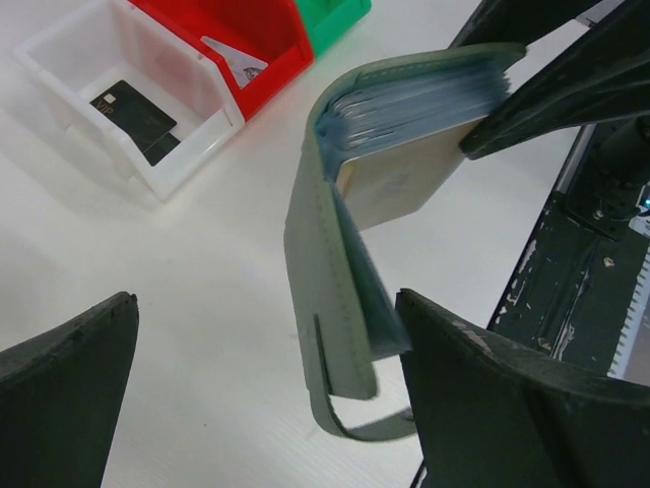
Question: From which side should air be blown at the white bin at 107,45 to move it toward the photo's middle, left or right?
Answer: left

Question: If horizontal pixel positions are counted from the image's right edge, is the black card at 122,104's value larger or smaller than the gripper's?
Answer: larger

